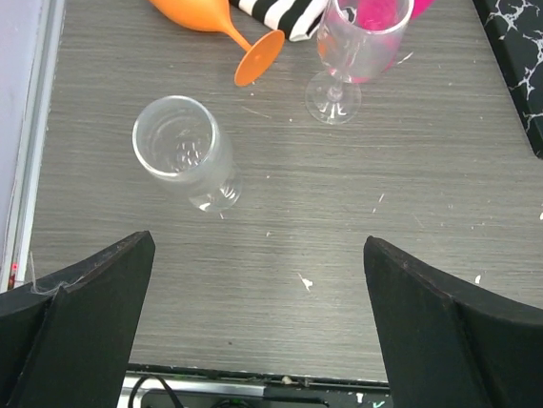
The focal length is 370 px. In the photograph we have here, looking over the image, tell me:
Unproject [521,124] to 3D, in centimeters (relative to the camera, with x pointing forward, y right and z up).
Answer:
(43.9, 29.4, 9.3)

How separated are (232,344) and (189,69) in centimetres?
32.5

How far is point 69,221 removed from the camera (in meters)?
0.424

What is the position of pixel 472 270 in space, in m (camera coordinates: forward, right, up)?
(0.418, 0.224, -0.074)

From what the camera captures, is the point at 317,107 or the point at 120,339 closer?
the point at 120,339

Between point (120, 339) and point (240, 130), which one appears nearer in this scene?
point (120, 339)

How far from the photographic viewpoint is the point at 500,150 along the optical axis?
43.5 cm

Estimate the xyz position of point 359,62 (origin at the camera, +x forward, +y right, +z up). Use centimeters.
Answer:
(29.9, 7.1, 11.4)

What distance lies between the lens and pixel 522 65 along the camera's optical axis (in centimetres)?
42.8

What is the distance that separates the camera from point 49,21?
467 millimetres

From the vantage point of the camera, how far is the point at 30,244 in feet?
1.381

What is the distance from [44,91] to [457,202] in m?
0.511

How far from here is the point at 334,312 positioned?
412 mm

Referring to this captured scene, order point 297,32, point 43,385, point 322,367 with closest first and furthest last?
point 43,385, point 322,367, point 297,32

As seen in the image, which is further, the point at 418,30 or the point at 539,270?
the point at 418,30

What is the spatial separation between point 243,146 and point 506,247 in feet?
1.044

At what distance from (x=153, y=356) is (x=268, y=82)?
33.8 cm

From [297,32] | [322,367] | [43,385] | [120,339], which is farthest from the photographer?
[297,32]

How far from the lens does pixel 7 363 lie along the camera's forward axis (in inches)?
2.50

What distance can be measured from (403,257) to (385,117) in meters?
0.357

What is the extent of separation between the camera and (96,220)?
42.4 centimetres

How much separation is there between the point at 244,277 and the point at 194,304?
0.204 ft

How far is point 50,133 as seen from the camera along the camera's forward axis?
43.7cm
